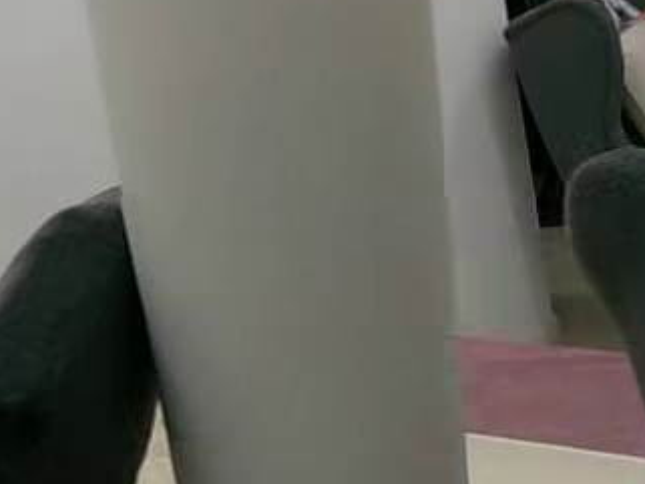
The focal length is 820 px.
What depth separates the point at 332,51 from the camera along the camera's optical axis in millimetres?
65

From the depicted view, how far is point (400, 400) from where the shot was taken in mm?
78

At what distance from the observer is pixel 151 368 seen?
0.268 feet

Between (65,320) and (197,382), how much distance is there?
0.048 ft

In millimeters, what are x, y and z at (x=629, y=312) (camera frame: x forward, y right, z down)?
(87, 32, 7)

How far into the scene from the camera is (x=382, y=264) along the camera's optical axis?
72 mm

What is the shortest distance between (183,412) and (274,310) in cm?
1.6

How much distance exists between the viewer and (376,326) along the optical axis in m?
0.074

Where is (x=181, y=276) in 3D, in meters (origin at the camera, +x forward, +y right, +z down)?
(0.073, -0.013, 0.003)

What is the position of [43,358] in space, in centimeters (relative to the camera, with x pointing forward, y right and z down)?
(6.6, -2.2, 0.9)

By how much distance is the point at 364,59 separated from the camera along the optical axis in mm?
66

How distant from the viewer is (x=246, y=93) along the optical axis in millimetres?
65

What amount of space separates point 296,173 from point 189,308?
0.65 inches

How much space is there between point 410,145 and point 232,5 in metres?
0.020

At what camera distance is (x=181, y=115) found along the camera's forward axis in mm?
67

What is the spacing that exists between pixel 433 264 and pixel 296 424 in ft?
0.063

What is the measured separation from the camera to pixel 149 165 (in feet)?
0.231
